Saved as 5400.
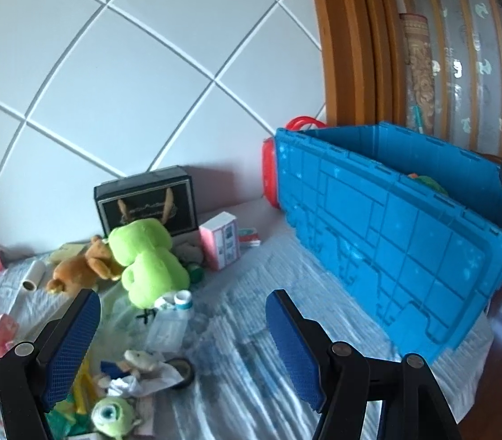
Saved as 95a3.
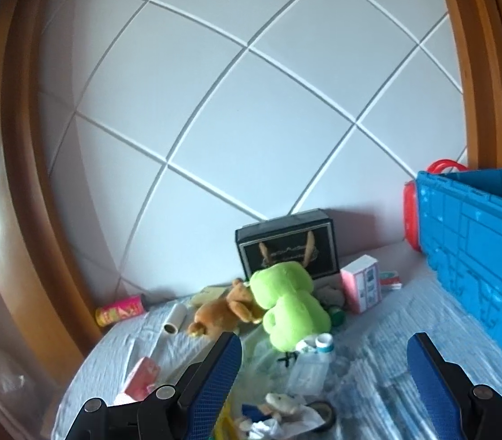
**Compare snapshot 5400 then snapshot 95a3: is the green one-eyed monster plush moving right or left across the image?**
right

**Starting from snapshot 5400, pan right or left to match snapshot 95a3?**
left

